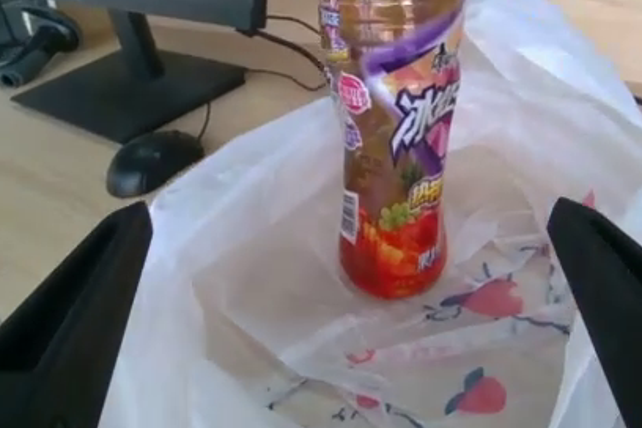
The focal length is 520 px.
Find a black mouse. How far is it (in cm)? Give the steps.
Position in the image: (158, 153)
Edges: (108, 188), (189, 134)
Size in pixels = sqrt((189 - 108)^2 + (188 - 134)^2) = 97 px
Actual size ≈ 8.0 cm
Depth = focal length * actual size / size in pixels = 520 * 8.0 / 97 = 42.9 cm
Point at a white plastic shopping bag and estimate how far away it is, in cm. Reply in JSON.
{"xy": [302, 387], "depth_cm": 23.6}
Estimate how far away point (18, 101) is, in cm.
56.0
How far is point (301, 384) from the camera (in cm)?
23.7
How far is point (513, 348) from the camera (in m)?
0.248
